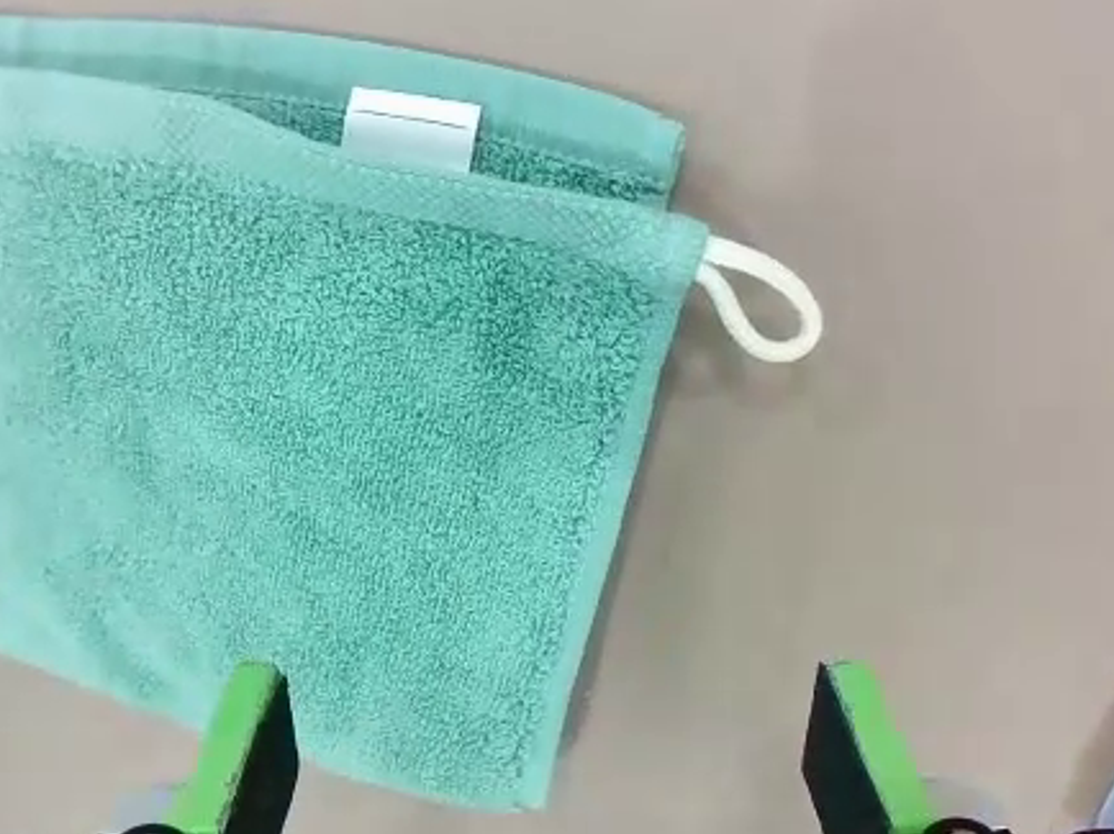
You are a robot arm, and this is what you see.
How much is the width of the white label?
1.6 cm.
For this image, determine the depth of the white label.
20.8 cm.
